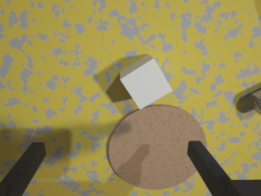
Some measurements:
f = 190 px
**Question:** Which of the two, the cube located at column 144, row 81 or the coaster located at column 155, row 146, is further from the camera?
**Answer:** coaster

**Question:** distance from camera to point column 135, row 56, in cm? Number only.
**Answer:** 15.5

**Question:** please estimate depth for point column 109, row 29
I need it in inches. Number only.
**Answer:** 5.8

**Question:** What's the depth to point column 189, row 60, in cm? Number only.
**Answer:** 15.9

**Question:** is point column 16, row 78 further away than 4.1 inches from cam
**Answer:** Yes

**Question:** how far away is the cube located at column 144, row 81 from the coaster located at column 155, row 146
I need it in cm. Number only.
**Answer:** 7.3

